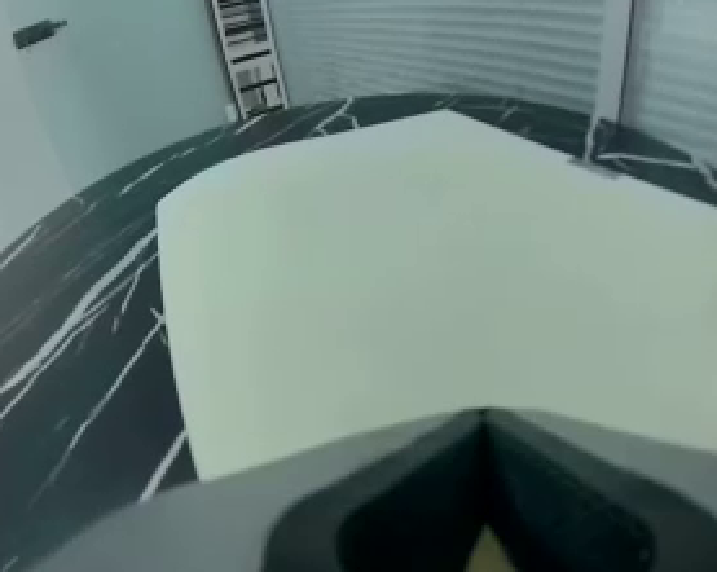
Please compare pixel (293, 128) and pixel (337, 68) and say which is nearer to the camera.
pixel (293, 128)
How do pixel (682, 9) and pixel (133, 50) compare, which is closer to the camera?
pixel (682, 9)
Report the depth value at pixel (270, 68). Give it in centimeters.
217 cm
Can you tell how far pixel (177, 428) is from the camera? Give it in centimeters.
20 cm
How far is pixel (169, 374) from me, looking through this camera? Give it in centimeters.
23 cm
